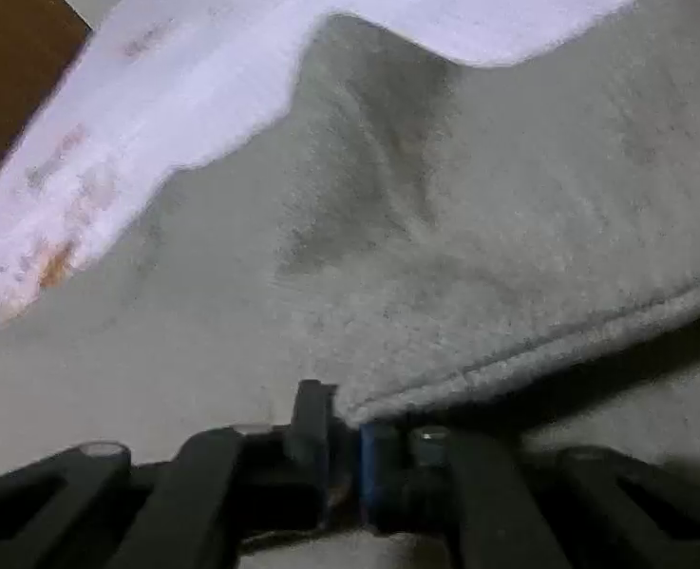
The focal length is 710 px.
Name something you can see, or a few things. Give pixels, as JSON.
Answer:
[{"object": "grey-green pants", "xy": [643, 177]}]

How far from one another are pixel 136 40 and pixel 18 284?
54.6 centimetres

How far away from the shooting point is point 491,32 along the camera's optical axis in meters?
0.312

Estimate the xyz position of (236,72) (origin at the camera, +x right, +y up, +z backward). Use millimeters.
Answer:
(-89, 164, -531)

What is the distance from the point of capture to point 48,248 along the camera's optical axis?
59.8 cm

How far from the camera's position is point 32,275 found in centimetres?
57.8

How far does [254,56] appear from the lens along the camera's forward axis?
529 millimetres

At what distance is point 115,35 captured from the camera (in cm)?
112.8

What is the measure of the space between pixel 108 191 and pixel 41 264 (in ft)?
0.307

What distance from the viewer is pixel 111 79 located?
36.10 inches

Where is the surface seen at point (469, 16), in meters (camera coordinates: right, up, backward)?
(0.061, 0.136, -0.339)

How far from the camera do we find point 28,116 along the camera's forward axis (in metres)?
2.199

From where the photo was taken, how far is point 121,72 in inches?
35.35
